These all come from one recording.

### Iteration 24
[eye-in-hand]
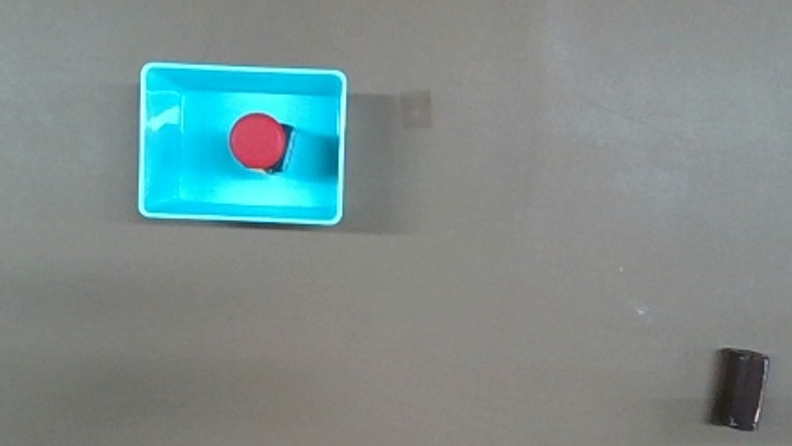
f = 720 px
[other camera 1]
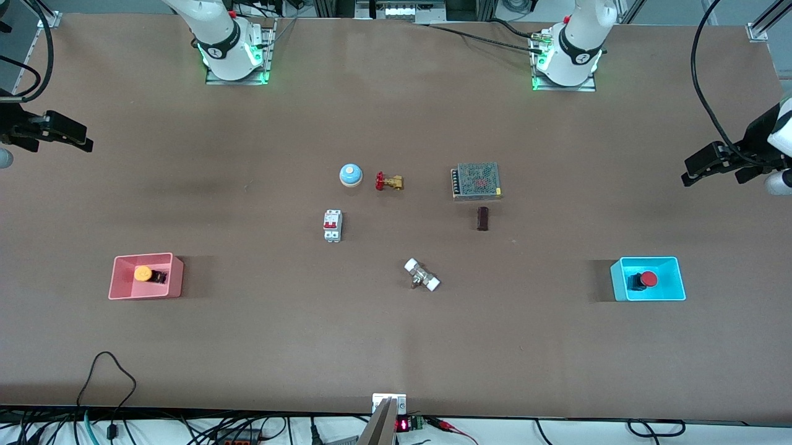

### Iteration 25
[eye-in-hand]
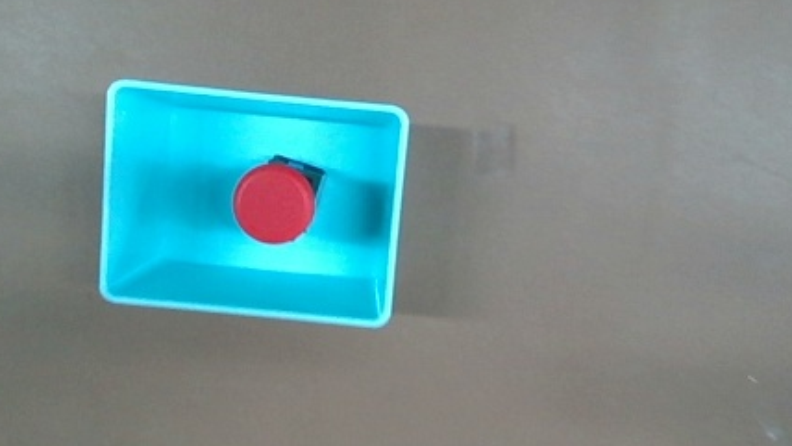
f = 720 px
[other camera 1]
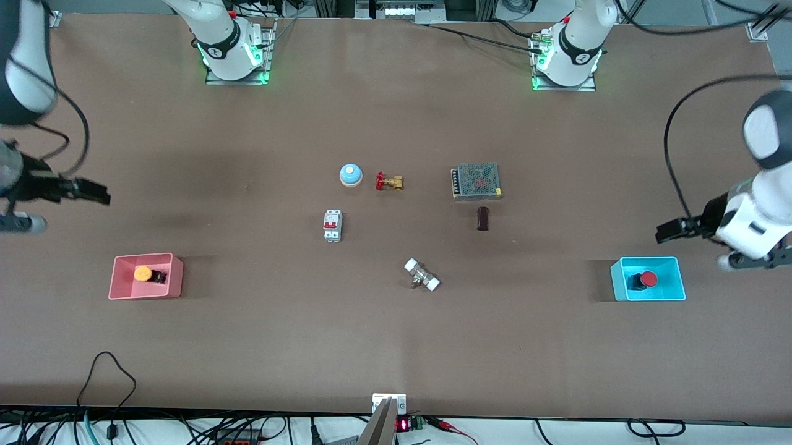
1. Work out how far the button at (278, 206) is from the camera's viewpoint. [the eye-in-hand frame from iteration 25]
Approximately 33.5 cm.
